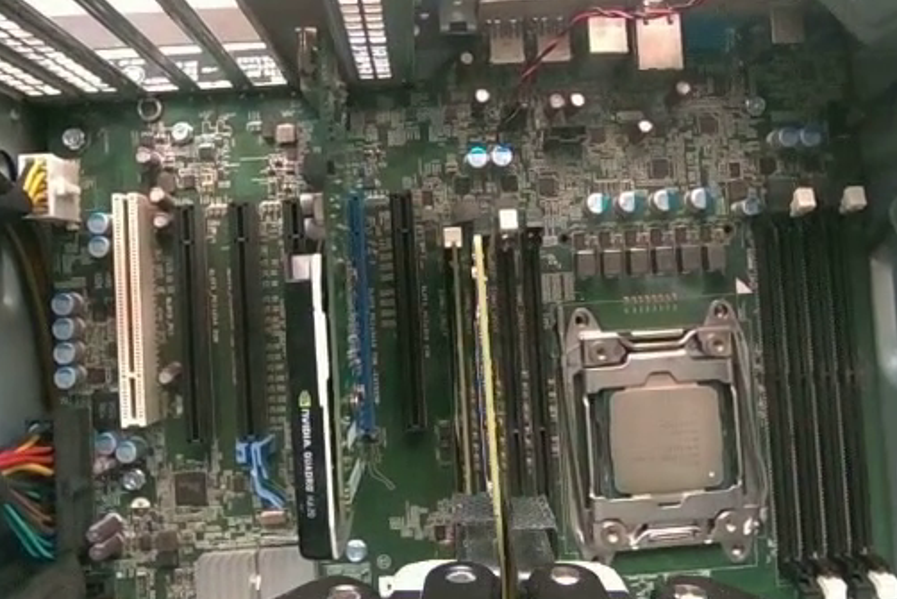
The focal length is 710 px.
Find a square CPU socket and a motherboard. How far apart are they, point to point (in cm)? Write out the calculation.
Square CPU socket: pixel (665, 426), depth ≈ 27.1 cm
Motherboard: pixel (567, 295), depth ≈ 27.9 cm
Offset across the image ≈ 6.2 cm
Depth offset = 27.9 - 27.1 = 0.8 cm
Distance = √(offset across the image² + depth offset²) = √(6.2² + 0.8²) = 6.3 cm
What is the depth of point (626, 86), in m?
0.282
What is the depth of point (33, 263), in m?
0.261
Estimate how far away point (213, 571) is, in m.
0.258
